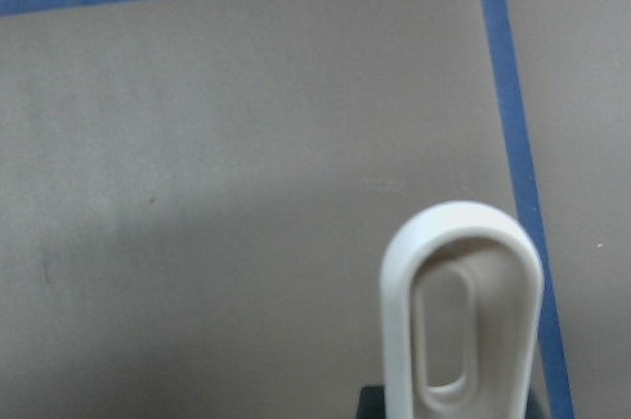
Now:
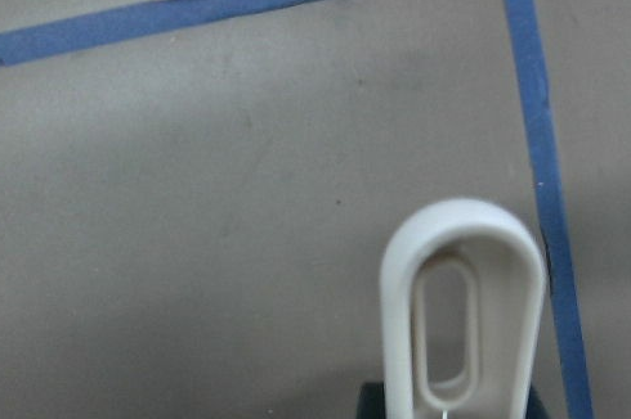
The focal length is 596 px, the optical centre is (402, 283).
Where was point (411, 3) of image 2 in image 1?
out of view
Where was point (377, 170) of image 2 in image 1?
out of view
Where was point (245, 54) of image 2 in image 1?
out of view
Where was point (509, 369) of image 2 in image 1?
moved
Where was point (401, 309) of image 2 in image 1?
moved
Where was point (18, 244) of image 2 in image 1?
out of view
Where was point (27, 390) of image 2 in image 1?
out of view
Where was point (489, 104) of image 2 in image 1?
out of view
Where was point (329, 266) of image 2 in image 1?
out of view
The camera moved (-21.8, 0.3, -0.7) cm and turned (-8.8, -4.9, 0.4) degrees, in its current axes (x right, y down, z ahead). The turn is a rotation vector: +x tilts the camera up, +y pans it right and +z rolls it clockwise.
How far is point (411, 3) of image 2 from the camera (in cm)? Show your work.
In image 1: out of view, so can't triangulate
Estimated depth ≈ 20.2 cm
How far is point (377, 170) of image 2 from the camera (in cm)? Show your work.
In image 1: out of view, so can't triangulate
Estimated depth ≈ 21.1 cm
